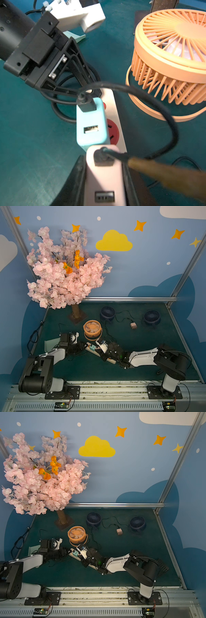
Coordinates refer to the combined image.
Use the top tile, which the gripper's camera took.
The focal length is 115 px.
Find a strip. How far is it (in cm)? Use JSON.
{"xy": [115, 110], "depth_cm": 18.9}
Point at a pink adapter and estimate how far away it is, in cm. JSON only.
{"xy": [104, 178], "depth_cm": 7.6}
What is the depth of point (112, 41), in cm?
31.2
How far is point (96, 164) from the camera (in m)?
0.077
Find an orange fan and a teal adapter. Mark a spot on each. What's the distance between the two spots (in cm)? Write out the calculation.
Orange fan: pixel (193, 53), depth ≈ 13.9 cm
Teal adapter: pixel (92, 128), depth ≈ 9.3 cm
Offset in the image plane ≈ 14.0 cm
Depth offset = 13.9 − 9.3 = 4.6 cm
Total distance = √(offset in the image plane² + depth offset²) = √(14.0² + 4.6²) = 14.7 cm
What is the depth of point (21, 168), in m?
0.168
